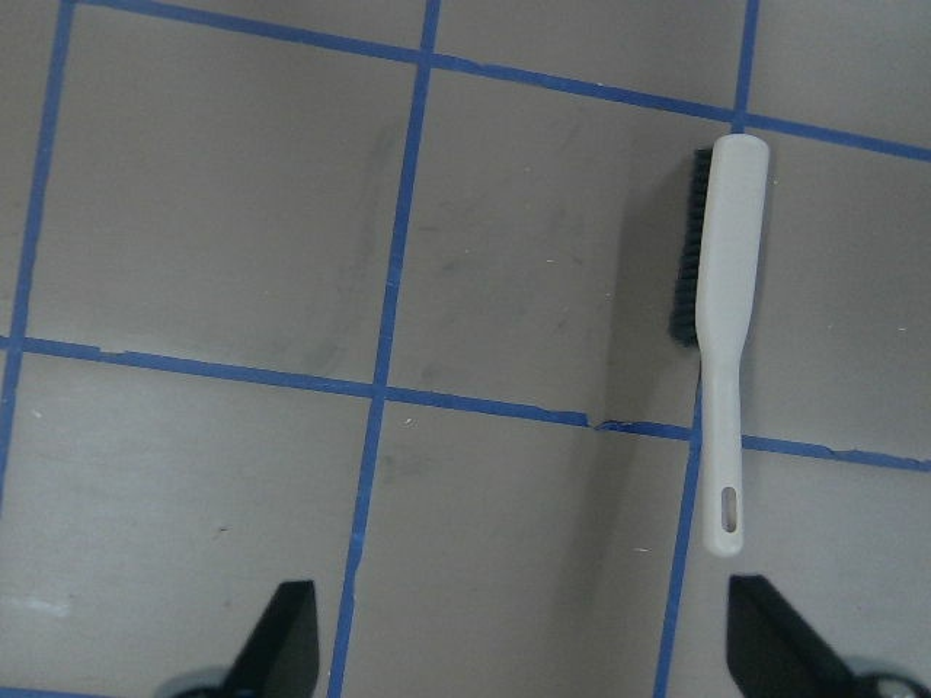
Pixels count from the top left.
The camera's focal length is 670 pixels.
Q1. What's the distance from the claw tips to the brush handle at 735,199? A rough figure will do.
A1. It's 15 in.

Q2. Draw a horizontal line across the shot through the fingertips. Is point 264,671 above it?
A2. No.

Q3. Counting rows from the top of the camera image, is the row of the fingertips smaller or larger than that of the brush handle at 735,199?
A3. The row number is larger for the fingertips.

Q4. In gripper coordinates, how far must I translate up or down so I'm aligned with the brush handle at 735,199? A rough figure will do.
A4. Shift 5 in up.

